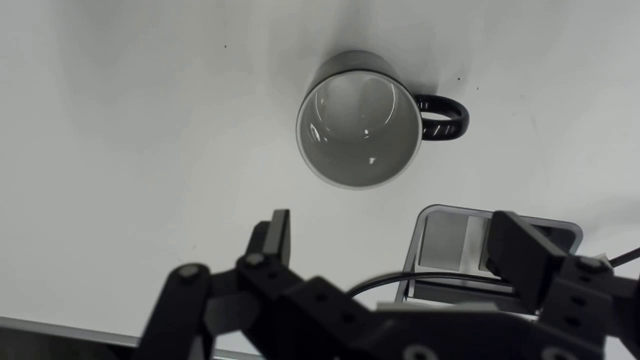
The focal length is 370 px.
<question>Which one is closer up, the spot at pixel x=593, y=39 or the spot at pixel x=57, y=224? Use a full sentence.</question>
<answer>Comparing the spot at pixel x=593, y=39 and the spot at pixel x=57, y=224, the smaller distance from the camera belongs to the spot at pixel x=593, y=39.</answer>
<question>For this image, determine the depth of the spot at pixel x=320, y=230. Use a full sentence.</question>
<answer>The distance between the camera and the spot at pixel x=320, y=230 comes out to 395 mm.</answer>
<question>Give the depth of the spot at pixel x=539, y=52 relative to the camera. Use a full sentence.</question>
<answer>The depth of the spot at pixel x=539, y=52 is 303 mm.</answer>
